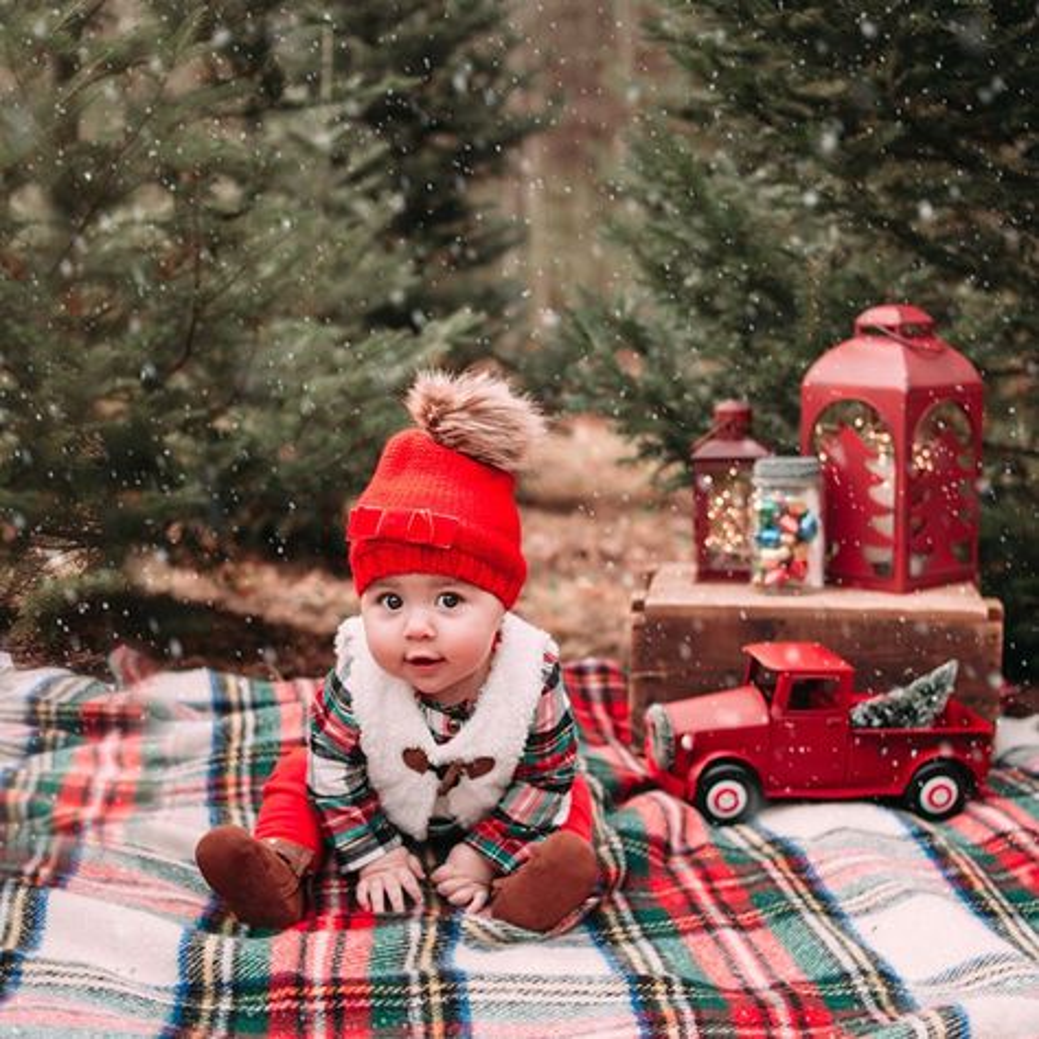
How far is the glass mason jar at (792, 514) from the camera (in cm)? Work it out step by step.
Opposite edges: (788, 456), (788, 588)
True size: about 30.5 cm
Apparent size = 588 - 456 = 132 px
Focal length: about 1550 px
Distance = focal length * true size / apparent size = 1550 * 30.5 / 132 = 358.1 cm
